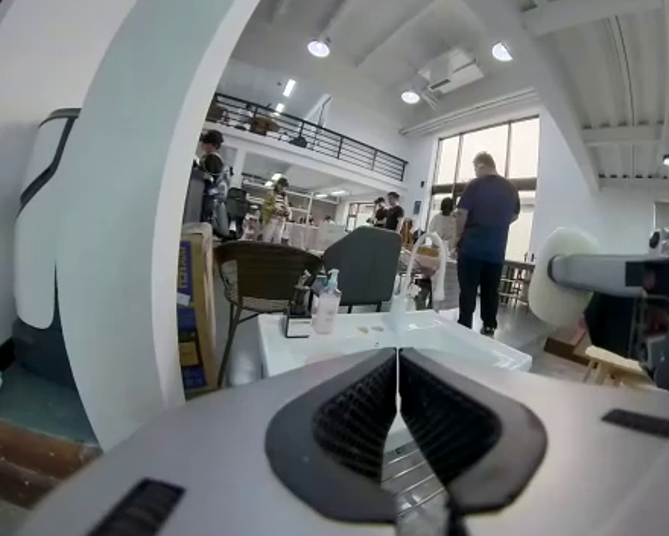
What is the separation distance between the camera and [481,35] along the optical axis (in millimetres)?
2535

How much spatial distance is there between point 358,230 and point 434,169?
6178mm

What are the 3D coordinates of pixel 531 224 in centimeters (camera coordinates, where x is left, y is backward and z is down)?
(-401.7, -357.6, -80.9)

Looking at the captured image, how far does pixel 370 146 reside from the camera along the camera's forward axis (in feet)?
19.848

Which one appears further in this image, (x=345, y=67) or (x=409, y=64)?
(x=345, y=67)

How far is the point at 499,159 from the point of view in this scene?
4191 millimetres

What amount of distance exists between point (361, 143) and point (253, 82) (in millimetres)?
3303

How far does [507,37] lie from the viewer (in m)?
0.818

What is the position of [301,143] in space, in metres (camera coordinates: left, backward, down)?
(0.975, -5.643, -3.236)

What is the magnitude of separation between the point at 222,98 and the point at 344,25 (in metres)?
3.289

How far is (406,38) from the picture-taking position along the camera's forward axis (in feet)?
11.054

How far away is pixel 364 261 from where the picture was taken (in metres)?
1.129

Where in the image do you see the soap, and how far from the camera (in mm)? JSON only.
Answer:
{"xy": [327, 305], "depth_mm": 665}

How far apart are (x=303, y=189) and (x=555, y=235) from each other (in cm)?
660.9

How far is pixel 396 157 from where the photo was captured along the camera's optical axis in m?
6.379

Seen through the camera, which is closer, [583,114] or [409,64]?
[583,114]

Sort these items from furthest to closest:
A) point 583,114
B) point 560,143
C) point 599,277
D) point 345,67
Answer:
point 345,67, point 560,143, point 583,114, point 599,277

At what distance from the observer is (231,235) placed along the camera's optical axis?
359.0cm
